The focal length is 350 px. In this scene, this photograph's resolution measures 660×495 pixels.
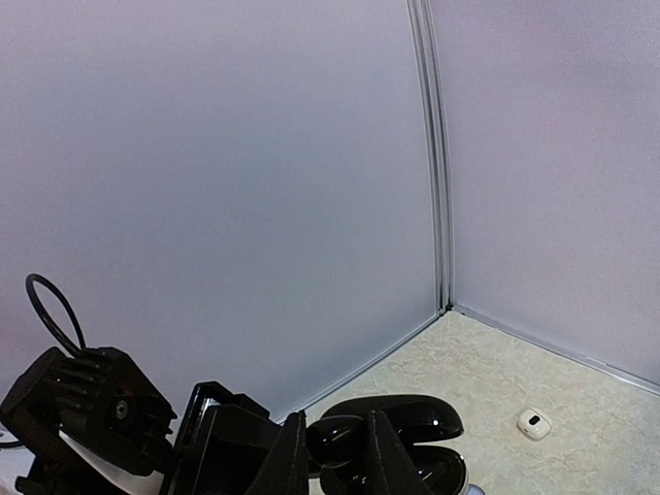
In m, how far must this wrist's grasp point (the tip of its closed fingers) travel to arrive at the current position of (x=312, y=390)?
0.588

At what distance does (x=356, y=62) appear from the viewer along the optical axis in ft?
1.761

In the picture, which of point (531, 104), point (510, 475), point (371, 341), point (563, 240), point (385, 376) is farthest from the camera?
point (371, 341)

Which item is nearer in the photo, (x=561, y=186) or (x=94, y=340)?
(x=94, y=340)

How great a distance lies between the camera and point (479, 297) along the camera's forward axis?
734 millimetres

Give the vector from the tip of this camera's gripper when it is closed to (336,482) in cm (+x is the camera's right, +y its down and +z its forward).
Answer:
(0.0, 2.3, 0.3)

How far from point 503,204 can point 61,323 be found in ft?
2.450

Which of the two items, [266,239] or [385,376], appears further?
[385,376]

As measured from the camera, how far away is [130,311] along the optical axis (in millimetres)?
413

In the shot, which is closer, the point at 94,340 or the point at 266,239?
the point at 94,340

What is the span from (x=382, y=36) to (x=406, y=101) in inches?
5.30

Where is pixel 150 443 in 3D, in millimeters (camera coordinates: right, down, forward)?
(-70, 77, 109)

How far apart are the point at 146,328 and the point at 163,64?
0.350 metres

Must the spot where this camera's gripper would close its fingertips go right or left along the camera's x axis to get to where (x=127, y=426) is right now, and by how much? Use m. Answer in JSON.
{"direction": "left", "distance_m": 0.074}

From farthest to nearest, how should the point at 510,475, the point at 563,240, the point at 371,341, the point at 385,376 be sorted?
the point at 371,341 > the point at 385,376 > the point at 563,240 > the point at 510,475

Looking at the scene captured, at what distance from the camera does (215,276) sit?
47.9 centimetres

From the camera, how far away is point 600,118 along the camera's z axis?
400 mm

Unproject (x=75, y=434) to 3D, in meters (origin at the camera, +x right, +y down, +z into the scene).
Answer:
(-0.078, 0.058, 0.077)

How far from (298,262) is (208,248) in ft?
0.495

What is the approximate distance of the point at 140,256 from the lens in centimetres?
40.9

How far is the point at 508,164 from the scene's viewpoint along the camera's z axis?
0.571 m

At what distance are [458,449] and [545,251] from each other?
37.8 cm

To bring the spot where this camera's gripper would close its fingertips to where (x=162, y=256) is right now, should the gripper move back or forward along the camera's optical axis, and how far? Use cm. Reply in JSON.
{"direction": "forward", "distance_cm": 33.4}

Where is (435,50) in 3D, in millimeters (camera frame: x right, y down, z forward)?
(205, -385, 597)

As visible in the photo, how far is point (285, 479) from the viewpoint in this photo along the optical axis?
6.1 centimetres

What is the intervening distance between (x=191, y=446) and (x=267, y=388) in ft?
1.492

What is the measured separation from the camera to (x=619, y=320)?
0.465 m
